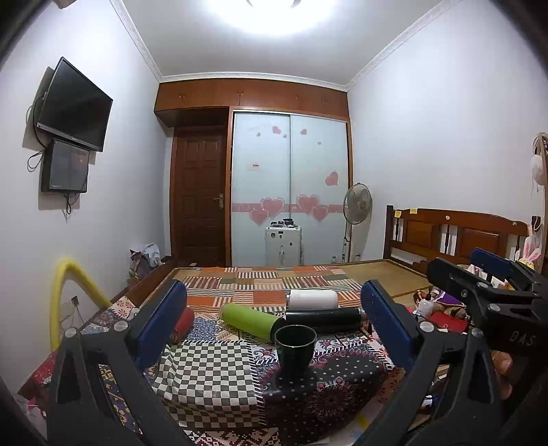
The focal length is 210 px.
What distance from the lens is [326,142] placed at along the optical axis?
2474 mm

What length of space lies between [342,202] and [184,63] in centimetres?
263.0

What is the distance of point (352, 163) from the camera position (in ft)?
8.28

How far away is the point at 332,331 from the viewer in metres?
0.45

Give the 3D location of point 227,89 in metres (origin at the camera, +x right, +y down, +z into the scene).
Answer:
(-0.586, -1.645, 2.215)

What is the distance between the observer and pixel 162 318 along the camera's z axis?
8.1 centimetres

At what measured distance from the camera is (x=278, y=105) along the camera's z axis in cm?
233.5

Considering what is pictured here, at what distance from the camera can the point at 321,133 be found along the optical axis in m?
2.46

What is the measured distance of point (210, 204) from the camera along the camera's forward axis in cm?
290.0

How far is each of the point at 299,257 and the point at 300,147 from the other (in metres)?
1.31

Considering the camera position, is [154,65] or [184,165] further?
[184,165]

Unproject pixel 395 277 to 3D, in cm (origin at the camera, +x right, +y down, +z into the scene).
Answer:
(88.2, 40.9, 131.1)

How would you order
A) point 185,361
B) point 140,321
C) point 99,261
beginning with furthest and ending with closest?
point 99,261 > point 185,361 > point 140,321

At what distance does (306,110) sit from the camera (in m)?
2.39

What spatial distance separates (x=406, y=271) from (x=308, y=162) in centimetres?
165.8

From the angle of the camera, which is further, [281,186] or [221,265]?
[221,265]

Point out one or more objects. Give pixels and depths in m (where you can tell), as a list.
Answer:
- bed (383, 274): 1.400 m
- patchwork quilt (267, 284): 1.280 m
- cup (295, 348): 0.290 m
- bright ceiling light (274, 13)
- dark television (73, 104)
- smaller screen (66, 167)

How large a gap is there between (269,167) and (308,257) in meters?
1.17
